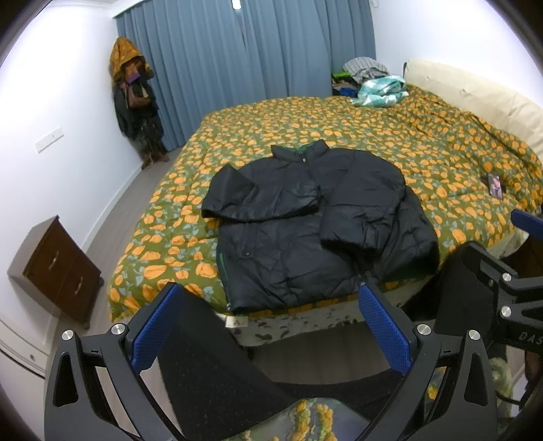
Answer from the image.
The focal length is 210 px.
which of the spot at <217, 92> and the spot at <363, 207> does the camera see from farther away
That would be the spot at <217, 92>.
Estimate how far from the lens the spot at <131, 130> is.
Close to 2059 mm.
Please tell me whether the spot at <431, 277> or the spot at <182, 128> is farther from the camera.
The spot at <182, 128> sits farther back.
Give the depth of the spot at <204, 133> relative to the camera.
Around 1157 mm.
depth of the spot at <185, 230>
The spot at <185, 230> sits about 547 mm away.
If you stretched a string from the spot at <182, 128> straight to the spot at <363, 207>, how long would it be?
About 3004 mm, straight-line.
